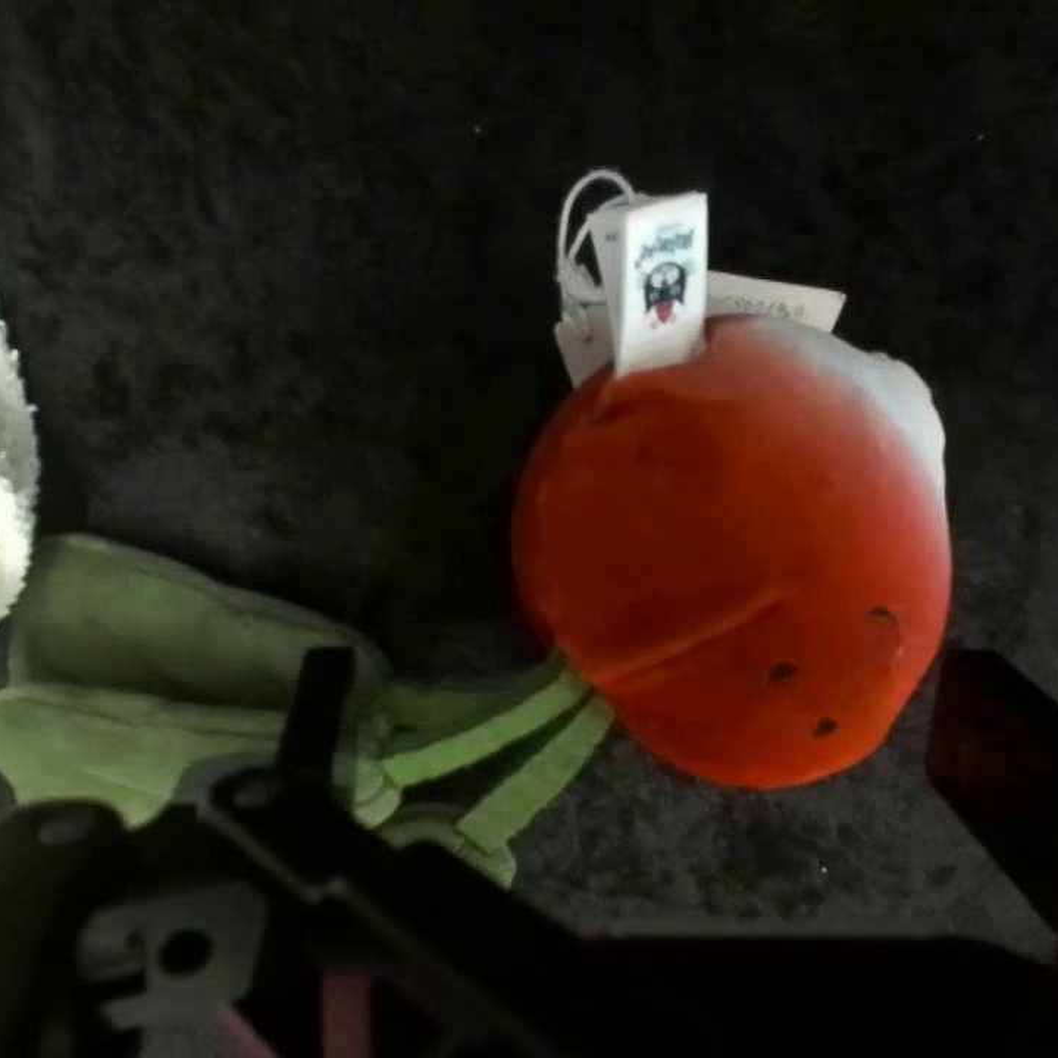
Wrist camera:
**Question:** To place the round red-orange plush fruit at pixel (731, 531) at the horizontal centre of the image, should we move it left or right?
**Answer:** left

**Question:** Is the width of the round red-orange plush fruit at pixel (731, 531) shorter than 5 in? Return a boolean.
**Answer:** true

